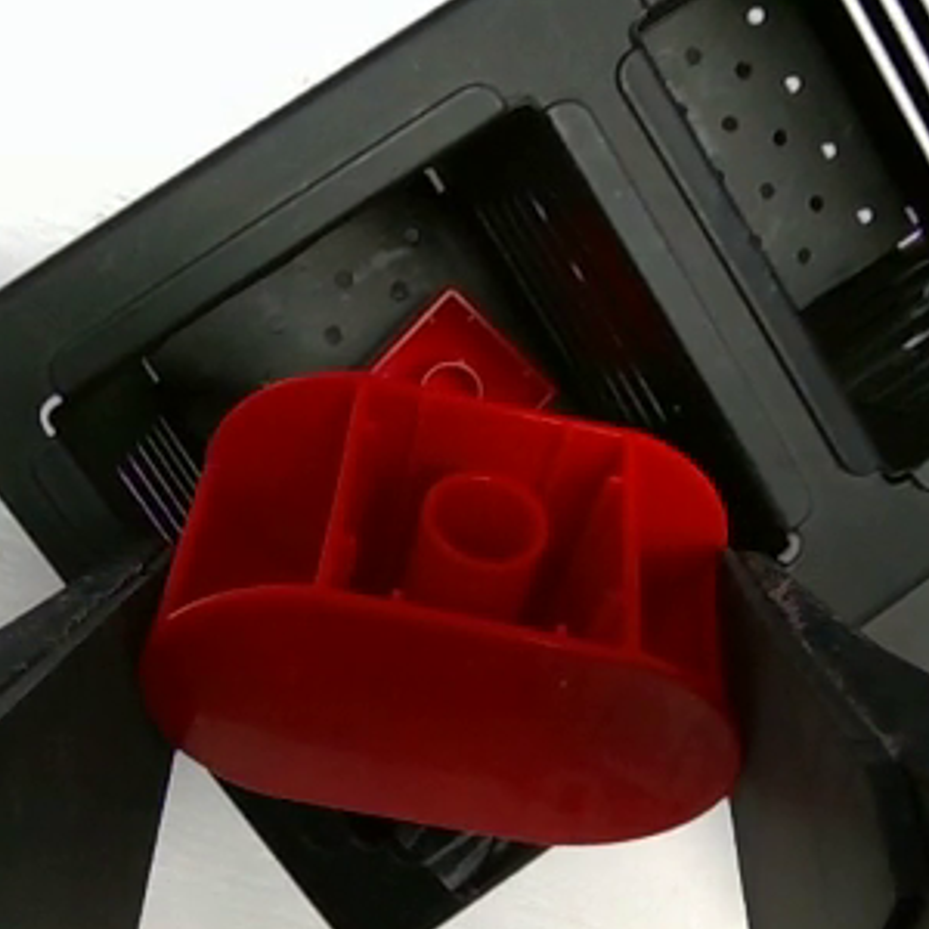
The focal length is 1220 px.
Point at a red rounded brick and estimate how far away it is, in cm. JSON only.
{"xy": [441, 614], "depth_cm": 11.4}
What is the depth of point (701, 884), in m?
0.323
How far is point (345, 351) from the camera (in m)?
0.274
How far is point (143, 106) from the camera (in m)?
0.274
